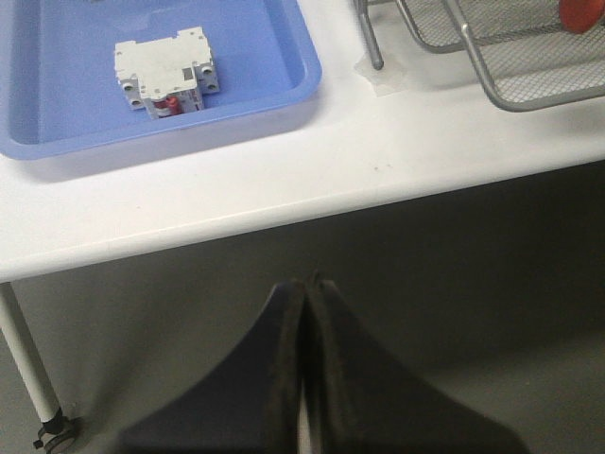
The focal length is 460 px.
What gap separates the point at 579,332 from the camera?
103.3 centimetres

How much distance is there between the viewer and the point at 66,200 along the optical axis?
364mm

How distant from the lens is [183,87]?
369 millimetres

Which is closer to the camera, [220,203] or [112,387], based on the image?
[220,203]

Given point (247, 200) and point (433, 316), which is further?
point (433, 316)

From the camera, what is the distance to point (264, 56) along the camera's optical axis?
427 millimetres

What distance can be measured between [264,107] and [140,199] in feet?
0.396

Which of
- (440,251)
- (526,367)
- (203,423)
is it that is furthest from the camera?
(440,251)

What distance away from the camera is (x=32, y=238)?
34.9 cm

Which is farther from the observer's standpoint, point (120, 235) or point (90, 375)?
point (90, 375)

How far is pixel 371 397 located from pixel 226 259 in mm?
977

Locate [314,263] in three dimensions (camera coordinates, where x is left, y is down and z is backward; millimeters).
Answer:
(-27, 139, -1120)

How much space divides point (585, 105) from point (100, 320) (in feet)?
3.608

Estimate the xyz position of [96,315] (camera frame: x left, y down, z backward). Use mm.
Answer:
(501, 266, -1134)

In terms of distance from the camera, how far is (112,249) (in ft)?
1.133

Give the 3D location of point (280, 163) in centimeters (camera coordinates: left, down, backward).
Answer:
(1.9, -3.5, -37.6)

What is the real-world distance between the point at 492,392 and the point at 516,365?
8.3 cm

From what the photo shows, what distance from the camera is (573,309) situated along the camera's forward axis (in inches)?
41.64

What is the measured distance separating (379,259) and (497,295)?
281mm

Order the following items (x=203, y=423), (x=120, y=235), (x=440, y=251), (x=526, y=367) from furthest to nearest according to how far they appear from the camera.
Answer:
1. (x=440, y=251)
2. (x=526, y=367)
3. (x=120, y=235)
4. (x=203, y=423)

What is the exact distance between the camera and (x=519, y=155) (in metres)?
0.368

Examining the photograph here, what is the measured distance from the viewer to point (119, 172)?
1.228 ft

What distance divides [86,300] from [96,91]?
78.5cm
